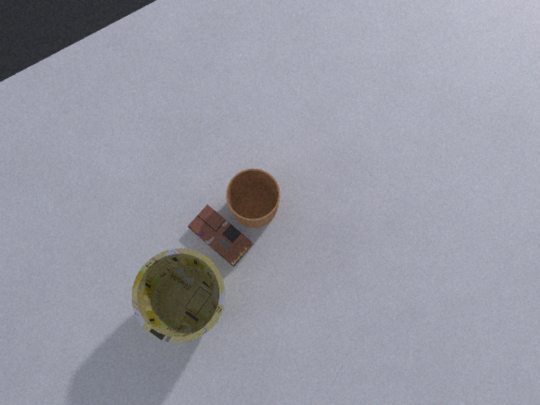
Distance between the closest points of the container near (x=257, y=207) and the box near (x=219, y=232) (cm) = 0.7cm
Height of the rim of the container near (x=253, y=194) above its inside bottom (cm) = 3.3cm
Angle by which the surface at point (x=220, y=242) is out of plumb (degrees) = 90 degrees
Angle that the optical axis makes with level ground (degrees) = 75 degrees
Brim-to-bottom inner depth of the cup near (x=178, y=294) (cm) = 6.0cm
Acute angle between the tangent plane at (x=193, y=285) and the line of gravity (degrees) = 90 degrees
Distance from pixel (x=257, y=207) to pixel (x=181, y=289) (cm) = 10.2cm
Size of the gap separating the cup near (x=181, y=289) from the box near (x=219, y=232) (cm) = 2.1cm
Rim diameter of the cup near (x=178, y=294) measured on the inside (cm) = 6.6cm
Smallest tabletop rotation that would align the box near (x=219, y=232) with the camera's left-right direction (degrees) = 41 degrees
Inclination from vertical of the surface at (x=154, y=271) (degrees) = 7 degrees
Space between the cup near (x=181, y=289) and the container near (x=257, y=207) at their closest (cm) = 4.8cm
